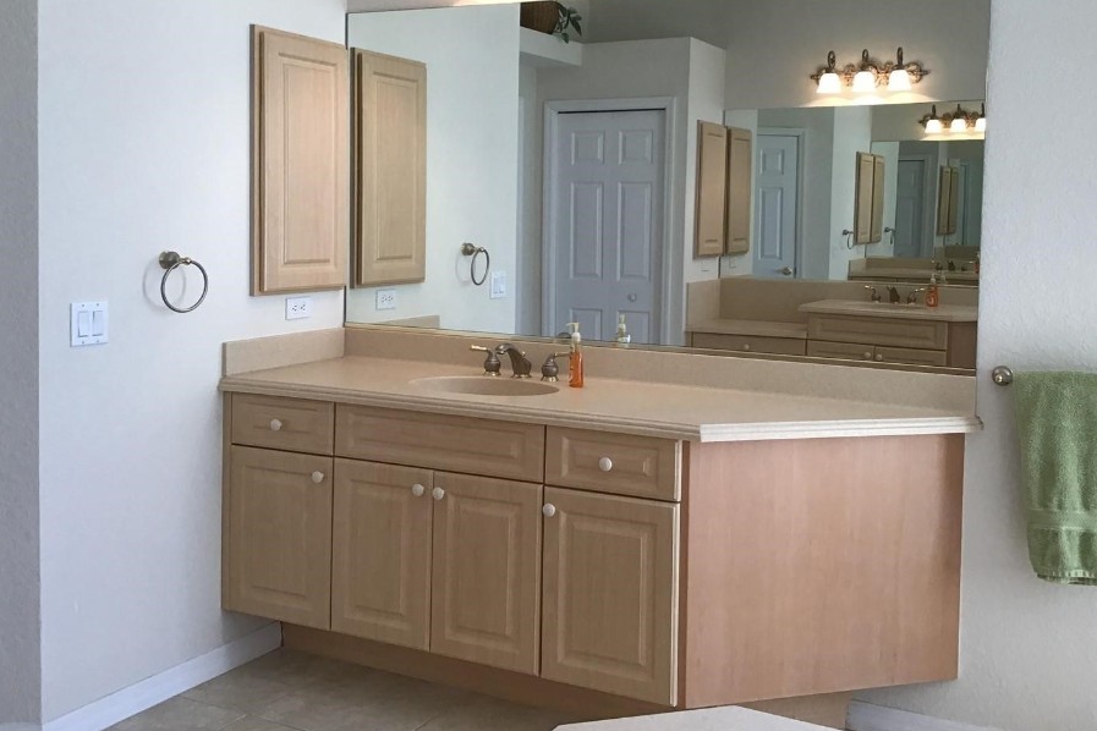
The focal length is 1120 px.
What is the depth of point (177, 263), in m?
3.094
